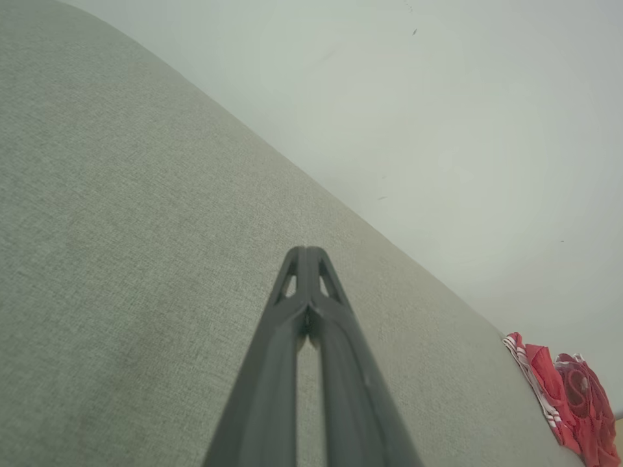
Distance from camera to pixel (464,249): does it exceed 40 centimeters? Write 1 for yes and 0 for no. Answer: 1
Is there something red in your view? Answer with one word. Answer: Yes
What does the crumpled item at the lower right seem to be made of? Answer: It seems to be made of fabric.
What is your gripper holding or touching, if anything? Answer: My gripper doesn't appear to be holding anything.
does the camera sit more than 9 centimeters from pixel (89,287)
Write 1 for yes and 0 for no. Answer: 1
